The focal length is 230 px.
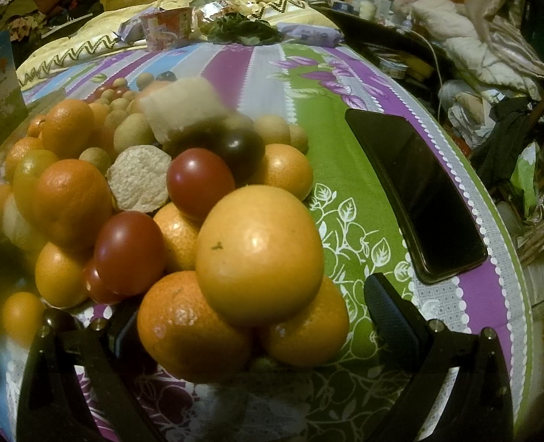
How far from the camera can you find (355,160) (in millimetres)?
152

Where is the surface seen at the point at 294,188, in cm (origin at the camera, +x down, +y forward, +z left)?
(-1.6, 11.3, -1.1)

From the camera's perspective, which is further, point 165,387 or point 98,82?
point 98,82

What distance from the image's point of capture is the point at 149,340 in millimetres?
60

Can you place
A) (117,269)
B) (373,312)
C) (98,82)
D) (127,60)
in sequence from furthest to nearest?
(127,60)
(98,82)
(373,312)
(117,269)

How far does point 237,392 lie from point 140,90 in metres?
0.32

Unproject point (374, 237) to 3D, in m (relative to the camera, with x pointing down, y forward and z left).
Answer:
(0.009, 0.118, -0.057)

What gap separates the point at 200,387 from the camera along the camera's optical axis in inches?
2.89

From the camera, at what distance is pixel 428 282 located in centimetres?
10.4

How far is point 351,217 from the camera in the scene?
123 mm

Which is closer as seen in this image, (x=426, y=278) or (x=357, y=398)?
(x=357, y=398)

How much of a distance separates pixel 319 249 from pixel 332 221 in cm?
5.8

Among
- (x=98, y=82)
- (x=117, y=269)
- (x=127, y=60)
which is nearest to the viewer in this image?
(x=117, y=269)

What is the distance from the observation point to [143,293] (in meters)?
0.08

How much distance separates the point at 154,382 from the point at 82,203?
0.264 ft

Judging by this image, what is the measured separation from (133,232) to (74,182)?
33 millimetres

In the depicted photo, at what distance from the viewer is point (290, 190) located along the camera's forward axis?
0.367ft

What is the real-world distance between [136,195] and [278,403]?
108 mm

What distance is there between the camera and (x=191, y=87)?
8.8 cm

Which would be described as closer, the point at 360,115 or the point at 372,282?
the point at 372,282

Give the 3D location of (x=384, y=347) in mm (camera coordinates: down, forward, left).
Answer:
(59, 85, -53)

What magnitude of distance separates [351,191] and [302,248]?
87 mm

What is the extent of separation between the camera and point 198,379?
6.1 cm
